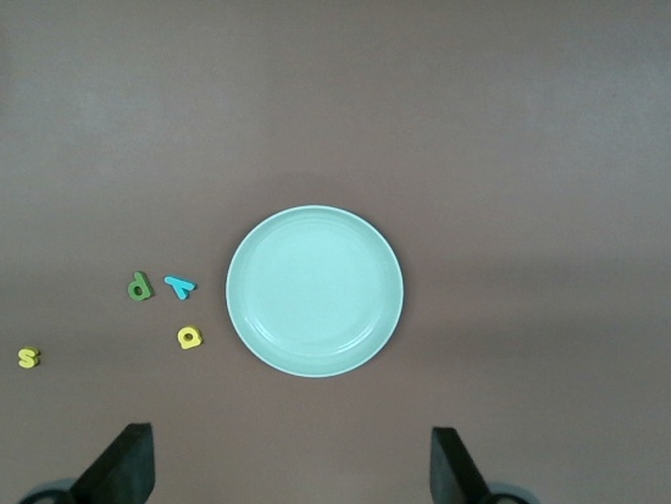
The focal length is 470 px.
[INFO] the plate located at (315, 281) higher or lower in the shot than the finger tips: higher
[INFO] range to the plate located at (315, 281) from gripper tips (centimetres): 38.6
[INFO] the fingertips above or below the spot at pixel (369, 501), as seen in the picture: above
